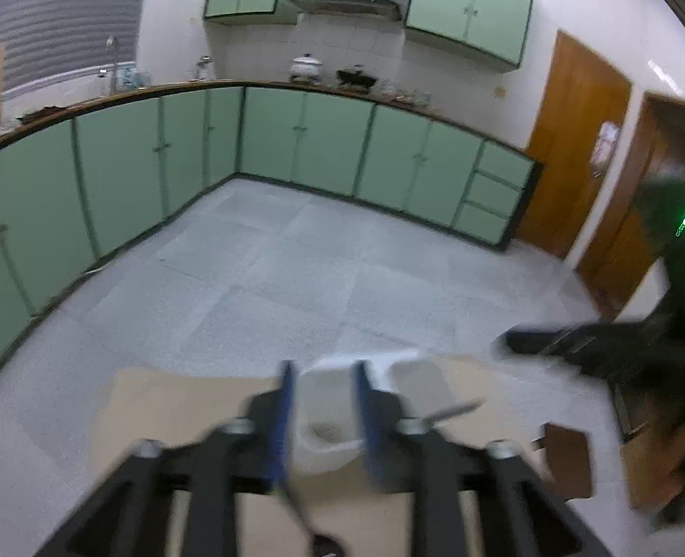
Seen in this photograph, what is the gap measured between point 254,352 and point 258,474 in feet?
3.285

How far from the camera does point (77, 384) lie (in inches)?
26.79

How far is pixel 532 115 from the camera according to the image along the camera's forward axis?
1869 mm

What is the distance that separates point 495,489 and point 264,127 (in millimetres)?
2298

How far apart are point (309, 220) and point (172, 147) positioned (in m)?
0.929

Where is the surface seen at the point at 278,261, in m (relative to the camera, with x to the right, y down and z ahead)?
(-0.311, -0.084, 1.444)

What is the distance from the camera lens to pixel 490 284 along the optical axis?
1707 mm

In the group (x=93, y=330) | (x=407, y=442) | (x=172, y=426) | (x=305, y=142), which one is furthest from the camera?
(x=305, y=142)

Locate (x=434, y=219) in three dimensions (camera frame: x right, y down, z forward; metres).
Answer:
(0.664, -0.429, 2.078)

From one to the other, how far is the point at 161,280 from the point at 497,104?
2.613m

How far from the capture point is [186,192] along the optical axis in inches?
63.63

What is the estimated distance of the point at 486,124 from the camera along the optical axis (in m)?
2.037

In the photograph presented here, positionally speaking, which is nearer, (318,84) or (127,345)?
(127,345)

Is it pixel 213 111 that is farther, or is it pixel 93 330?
pixel 213 111

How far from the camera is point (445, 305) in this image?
1.441 m

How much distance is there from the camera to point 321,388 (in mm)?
242

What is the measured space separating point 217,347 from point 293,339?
0.279m

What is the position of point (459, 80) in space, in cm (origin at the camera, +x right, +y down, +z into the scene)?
(94.2, -157.2, 188.9)

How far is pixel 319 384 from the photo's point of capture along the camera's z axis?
0.795ft

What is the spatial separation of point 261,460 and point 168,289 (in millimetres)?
1289

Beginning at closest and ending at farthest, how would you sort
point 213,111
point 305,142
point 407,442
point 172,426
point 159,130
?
point 407,442 < point 172,426 < point 159,130 < point 213,111 < point 305,142

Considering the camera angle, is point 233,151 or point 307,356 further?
point 233,151

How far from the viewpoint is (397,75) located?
1.986 metres
